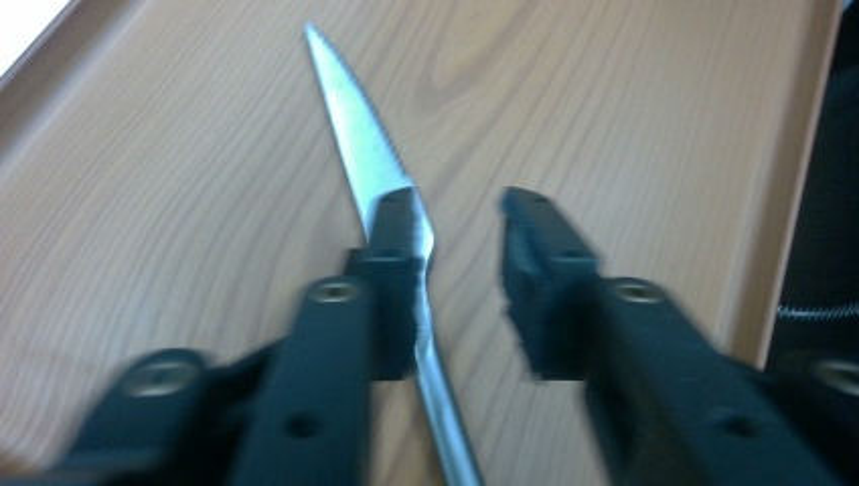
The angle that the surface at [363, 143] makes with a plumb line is 88 deg.
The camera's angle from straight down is 17 deg.
